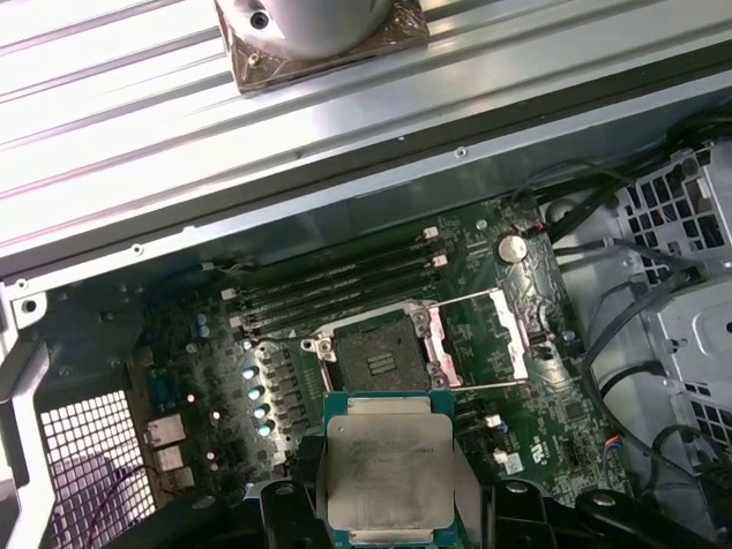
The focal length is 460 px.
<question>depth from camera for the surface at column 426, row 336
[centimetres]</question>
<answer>32.2 centimetres.</answer>
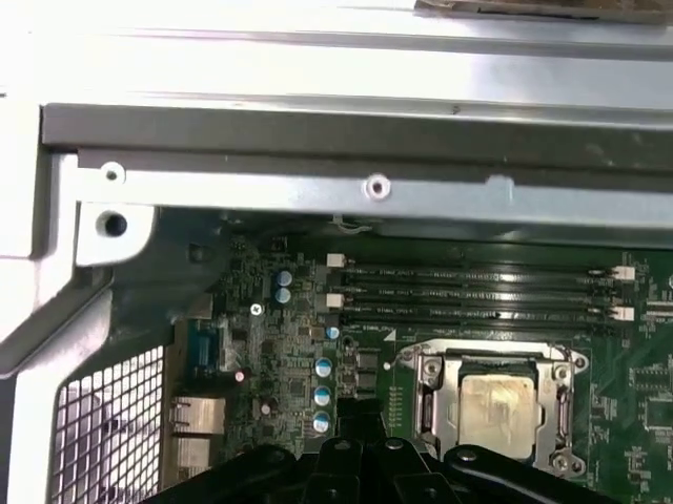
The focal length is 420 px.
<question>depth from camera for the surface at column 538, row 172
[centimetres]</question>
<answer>7.8 centimetres.</answer>
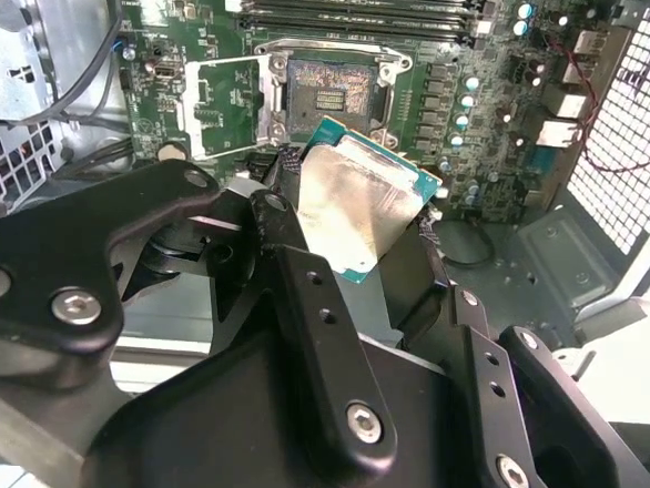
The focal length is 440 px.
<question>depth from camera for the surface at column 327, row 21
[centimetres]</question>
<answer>26.9 centimetres.</answer>
